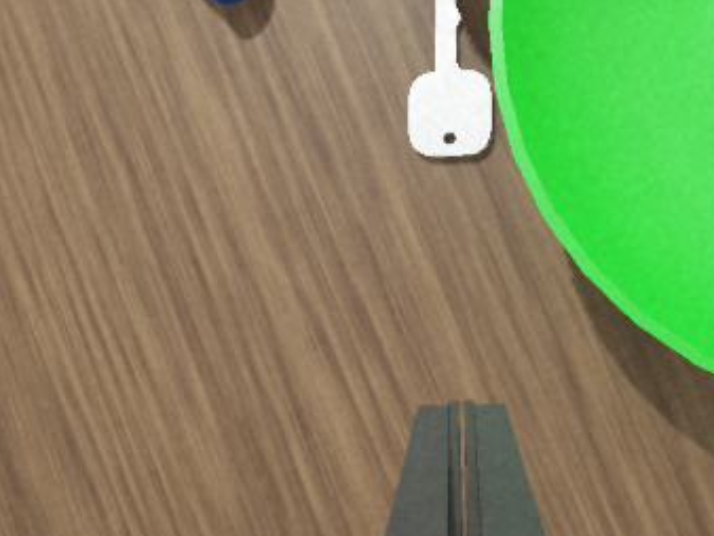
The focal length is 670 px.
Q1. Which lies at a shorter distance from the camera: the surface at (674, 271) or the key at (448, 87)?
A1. the surface at (674, 271)

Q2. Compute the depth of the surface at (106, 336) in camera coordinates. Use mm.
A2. 242 mm

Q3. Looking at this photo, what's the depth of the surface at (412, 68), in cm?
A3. 20.4 cm

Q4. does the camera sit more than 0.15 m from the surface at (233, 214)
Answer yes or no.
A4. yes

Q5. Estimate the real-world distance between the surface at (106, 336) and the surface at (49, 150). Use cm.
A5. 6.7 cm

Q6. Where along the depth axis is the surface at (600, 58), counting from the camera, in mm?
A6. 172 mm

